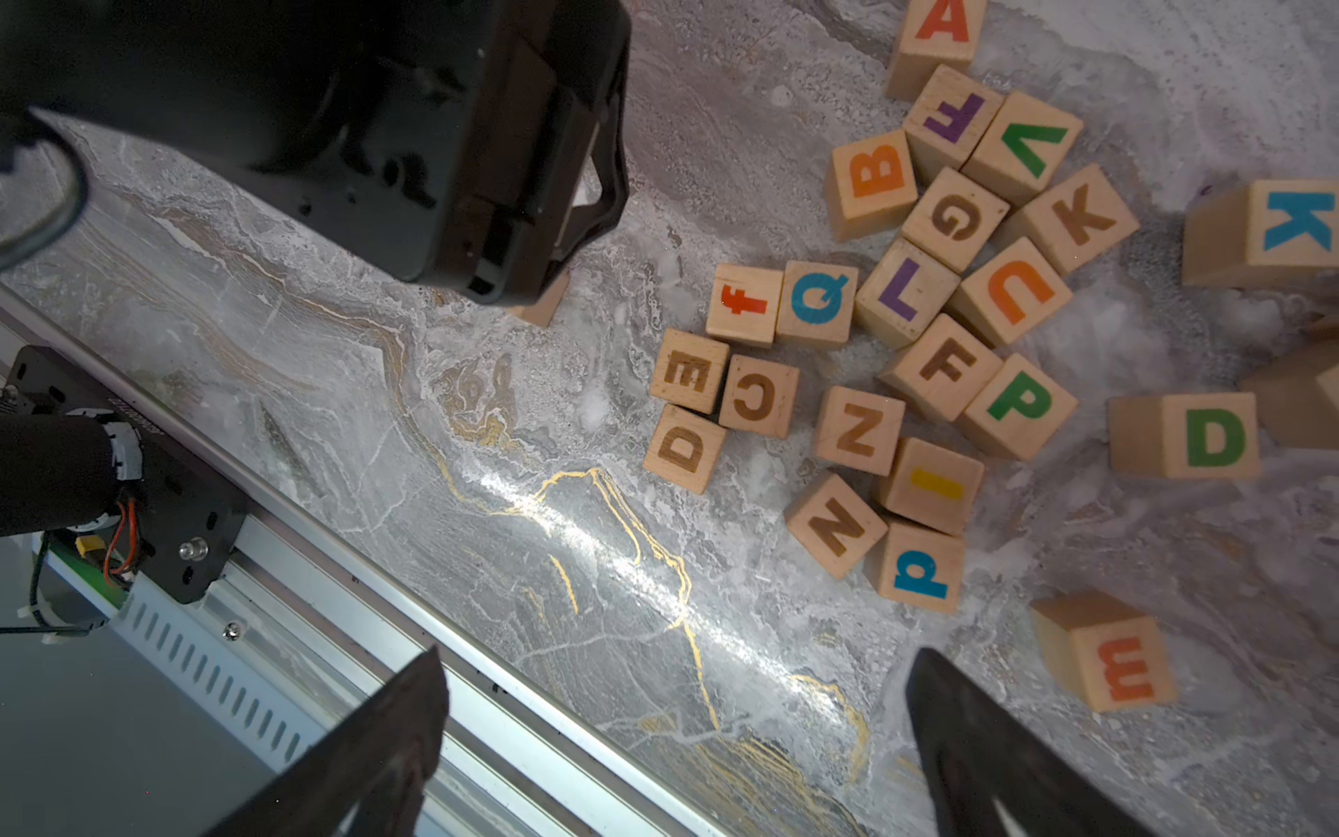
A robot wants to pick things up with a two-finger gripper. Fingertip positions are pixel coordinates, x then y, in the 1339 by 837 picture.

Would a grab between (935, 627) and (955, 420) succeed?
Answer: No

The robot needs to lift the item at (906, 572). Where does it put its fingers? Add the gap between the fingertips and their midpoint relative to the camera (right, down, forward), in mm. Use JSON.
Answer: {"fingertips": [[785, 458], [969, 528]], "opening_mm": 83, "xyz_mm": [93, 35, 214]}

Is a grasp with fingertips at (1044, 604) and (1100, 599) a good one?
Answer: No

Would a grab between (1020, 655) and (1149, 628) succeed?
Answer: Yes

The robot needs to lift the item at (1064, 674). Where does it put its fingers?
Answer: [[990, 643], [1165, 594]]

